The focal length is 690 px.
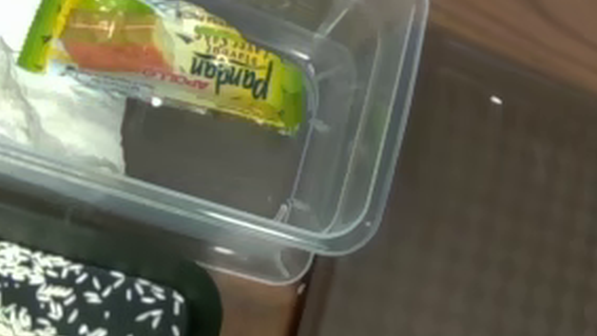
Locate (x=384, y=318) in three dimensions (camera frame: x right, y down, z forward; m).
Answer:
(0.046, 0.081, 0.363)

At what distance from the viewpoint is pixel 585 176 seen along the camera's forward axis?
1.380ft

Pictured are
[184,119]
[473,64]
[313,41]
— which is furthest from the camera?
[473,64]

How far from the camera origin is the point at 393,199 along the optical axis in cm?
38.2

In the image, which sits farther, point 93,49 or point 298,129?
point 298,129

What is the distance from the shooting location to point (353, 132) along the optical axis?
315mm

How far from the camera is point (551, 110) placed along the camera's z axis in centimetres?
42.5

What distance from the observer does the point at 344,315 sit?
0.36 meters

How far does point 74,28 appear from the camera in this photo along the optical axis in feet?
1.06

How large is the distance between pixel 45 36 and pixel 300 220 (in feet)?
0.49

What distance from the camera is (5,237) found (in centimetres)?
32.4

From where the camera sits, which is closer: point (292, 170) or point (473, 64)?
point (292, 170)

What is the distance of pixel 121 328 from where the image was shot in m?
0.33

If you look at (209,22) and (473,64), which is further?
(473,64)

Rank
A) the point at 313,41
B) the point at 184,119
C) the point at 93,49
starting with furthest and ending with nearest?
the point at 313,41 > the point at 184,119 > the point at 93,49

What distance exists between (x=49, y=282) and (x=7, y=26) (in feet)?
0.39

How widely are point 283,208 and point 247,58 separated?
80 mm

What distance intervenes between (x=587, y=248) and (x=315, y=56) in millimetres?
200

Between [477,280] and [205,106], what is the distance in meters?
0.18

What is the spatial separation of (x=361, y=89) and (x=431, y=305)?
0.13 metres

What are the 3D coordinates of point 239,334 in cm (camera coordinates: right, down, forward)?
(-3.0, 8.4, 34.2)

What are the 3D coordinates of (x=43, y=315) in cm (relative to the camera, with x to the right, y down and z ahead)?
(-11.9, 6.9, 32.0)

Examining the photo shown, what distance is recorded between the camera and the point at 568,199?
413mm
